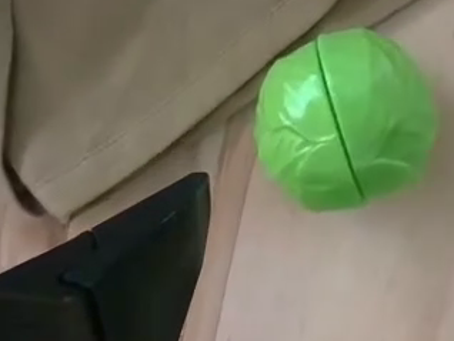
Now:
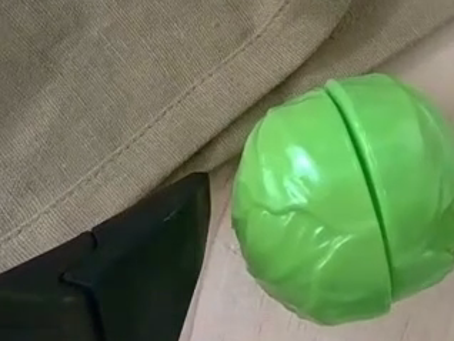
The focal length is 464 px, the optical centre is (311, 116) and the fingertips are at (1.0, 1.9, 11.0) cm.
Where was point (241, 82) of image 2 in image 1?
[277, 32]
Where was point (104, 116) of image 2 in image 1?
[177, 59]
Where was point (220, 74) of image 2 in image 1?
[262, 26]
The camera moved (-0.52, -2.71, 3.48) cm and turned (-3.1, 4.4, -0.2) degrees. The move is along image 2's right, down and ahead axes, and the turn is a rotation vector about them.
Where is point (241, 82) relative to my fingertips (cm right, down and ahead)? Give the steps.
Match in image 1: (277, 32)
Lens distortion: small
Without the rotation = (277, 32) rotated by (3.1, -4.4, 0.2) degrees = (241, 5)
Disparity in y = 5 − 82 = -77 px
Pixels from centre = 5 − 116 = -111 px
Depth = (focal length × move down − pixels from centre × move ahead) / disparity = (464 × (-2.71) − (-111) × 3.48) / (-77) = (-1257.44 − (-386.28)) / (-77) = -871.16 / (-77) = 11.3 cm
Right of the camera = (x − centre x) × depth / focal length = (241 − 311) × 11.3 / 464 = -1.7 cm
Down from the camera = (y − centre y) × depth / focal length = (82 − 116) × 11.3 / 464 = -0.8 cm
Offset = (right, down, depth) − fingertips = (-1.7, -0.8, 11.3) − (1.0, 1.9, 11.0) = (-2.7, -2.7, 0.3) cm
Between the fingers? no
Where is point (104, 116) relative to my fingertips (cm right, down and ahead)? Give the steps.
Match in image 1: (177, 59)
Lens distortion: small
Without the rotation = (177, 59) rotated by (3.1, -4.4, 0.2) degrees = (136, 31)
Disparity in y = 31 − 116 = -85 px
Pixels from centre = 31 − 116 = -85 px
Depth = (focal length × move down − pixels from centre × move ahead) / disparity = (464 × (-2.71) − (-85) × 3.48) / (-85) = (-1257.44 − (-295.8)) / (-85) = -961.64 / (-85) = 11.3 cm
Right of the camera = (x − centre x) × depth / focal length = (104 − 311) × 11.3 / 464 = -5.0 cm
Down from the camera = (y − centre y) × depth / focal length = (116 − 116) × 11.3 / 464 = 0.0 cm
Offset = (right, down, depth) − fingertips = (-5.0, 0.0, 11.3) − (1.0, 1.9, 11.0) = (-6.0, -1.9, 0.3) cm
Between the fingers? no
